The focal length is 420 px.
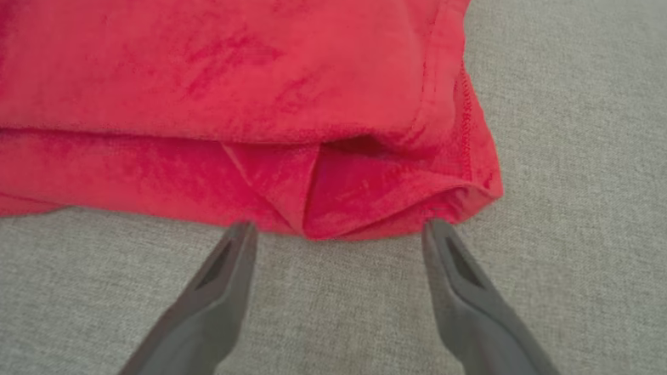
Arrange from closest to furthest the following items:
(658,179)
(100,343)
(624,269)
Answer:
(100,343) → (624,269) → (658,179)

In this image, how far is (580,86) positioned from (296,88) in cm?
16.3

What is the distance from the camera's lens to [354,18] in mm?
155

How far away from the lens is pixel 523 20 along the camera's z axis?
9.75 inches

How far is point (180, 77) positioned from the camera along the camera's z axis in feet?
0.462

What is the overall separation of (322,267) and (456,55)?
0.361ft

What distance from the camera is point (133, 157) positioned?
0.532 ft

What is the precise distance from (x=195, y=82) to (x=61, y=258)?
7.8 centimetres

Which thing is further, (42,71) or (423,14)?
(423,14)

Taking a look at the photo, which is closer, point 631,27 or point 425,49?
point 425,49

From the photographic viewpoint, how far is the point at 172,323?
3.06 inches

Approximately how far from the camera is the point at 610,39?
24.9 centimetres

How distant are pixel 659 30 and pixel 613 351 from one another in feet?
0.760

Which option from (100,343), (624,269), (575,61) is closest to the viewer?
(100,343)

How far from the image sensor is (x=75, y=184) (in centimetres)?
15.5

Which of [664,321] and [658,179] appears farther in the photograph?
[658,179]

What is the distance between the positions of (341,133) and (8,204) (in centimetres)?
12.4

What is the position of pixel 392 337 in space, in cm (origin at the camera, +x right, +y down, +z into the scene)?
(2.0, 5.2, 14.0)

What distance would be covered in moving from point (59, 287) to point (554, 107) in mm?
226

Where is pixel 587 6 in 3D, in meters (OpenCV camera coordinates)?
(0.166, -0.118, 0.270)

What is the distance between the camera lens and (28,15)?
5.69 inches

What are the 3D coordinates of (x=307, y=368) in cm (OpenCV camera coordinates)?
(-0.9, 6.0, 13.4)

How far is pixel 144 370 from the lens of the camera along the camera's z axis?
0.068 m
